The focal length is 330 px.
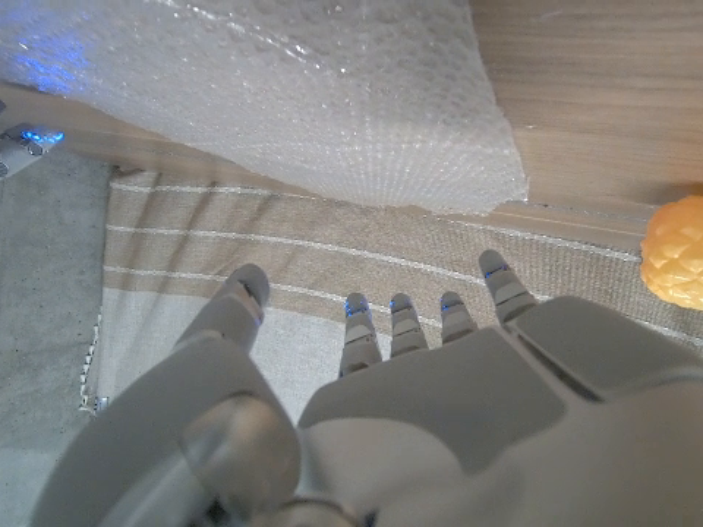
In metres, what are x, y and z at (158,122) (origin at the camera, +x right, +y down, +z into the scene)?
(-0.208, -0.141, 0.372)

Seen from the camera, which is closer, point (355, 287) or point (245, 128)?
point (245, 128)

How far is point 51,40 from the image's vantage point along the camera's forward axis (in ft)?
0.732

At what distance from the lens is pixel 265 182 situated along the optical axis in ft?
2.322

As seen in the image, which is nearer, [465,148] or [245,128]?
[465,148]

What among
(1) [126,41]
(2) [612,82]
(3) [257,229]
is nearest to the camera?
(2) [612,82]

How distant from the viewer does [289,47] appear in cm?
16.8

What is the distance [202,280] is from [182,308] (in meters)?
0.100

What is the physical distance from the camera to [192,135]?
40.2cm

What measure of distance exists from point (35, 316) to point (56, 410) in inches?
10.58

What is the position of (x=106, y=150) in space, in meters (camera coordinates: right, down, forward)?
(-0.477, -0.203, 0.675)

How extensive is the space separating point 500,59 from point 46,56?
1.013ft

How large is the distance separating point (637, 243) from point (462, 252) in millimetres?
296

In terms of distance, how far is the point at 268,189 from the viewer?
32.44 inches

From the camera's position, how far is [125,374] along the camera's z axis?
990 millimetres

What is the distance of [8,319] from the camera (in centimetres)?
82.2

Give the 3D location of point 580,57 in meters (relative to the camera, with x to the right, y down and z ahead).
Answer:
(0.094, -0.077, 0.129)

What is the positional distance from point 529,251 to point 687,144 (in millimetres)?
501

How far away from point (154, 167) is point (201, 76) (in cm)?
70.3

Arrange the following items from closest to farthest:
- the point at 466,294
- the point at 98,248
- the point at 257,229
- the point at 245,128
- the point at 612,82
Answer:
the point at 612,82 < the point at 245,128 < the point at 466,294 < the point at 257,229 < the point at 98,248

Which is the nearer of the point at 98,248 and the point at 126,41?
the point at 126,41

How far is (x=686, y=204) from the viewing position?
0.233 metres

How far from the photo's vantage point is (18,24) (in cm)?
21.1
